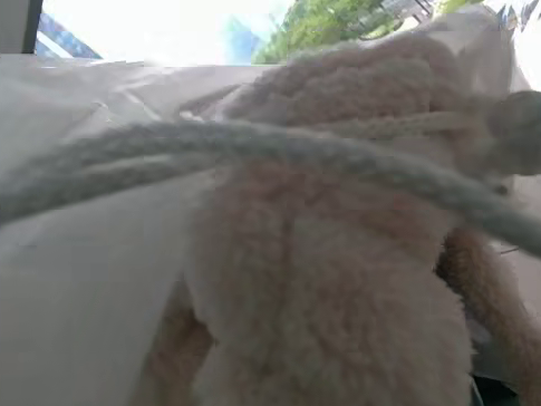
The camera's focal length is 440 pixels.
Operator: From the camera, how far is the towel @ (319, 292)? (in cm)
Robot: The depth of the towel @ (319, 292) is 7.2 cm.
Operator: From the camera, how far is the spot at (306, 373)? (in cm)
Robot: The depth of the spot at (306, 373) is 7.1 cm.
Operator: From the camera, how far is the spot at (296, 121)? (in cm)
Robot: The depth of the spot at (296, 121) is 8.4 cm.
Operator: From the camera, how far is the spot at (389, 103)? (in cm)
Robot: The depth of the spot at (389, 103) is 8.0 cm.
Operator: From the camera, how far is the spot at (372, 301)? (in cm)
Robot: The depth of the spot at (372, 301) is 7.0 cm.
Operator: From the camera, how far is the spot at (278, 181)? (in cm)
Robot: The depth of the spot at (278, 181) is 8.0 cm.
